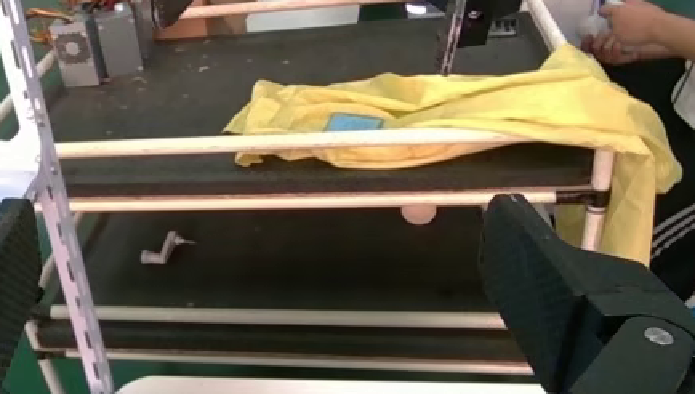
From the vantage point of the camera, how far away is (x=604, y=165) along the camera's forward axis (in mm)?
1129

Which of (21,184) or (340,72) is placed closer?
(21,184)

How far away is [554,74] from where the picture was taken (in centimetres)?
119.5

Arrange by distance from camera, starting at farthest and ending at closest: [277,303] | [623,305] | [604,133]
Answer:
[277,303] > [604,133] > [623,305]

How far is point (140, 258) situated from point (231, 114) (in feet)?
1.548

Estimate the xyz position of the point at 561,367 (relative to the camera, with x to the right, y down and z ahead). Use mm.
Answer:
(37, 30, 132)

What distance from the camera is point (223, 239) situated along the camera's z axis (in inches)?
65.08

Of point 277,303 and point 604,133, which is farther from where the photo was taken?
point 277,303

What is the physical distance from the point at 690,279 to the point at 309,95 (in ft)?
2.570

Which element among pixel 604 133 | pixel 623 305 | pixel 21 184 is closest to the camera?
pixel 623 305

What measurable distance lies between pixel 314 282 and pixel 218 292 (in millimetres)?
209

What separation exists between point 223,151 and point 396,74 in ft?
1.426

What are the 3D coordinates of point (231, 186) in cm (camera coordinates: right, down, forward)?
(-20.3, -1.8, 119.0)

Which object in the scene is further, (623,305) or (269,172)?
(269,172)

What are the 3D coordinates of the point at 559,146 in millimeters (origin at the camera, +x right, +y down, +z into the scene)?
(333, -82, 1203)

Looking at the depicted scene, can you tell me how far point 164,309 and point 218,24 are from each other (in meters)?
0.767

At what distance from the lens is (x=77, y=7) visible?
4.918 ft

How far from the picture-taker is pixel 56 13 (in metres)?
1.477

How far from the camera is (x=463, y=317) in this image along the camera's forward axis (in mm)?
1406

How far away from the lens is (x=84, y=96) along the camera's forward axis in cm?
146.9

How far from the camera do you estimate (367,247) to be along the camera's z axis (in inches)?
63.85

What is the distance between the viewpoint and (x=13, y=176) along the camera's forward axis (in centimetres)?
61.3

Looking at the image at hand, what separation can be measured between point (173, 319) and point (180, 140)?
0.421 m
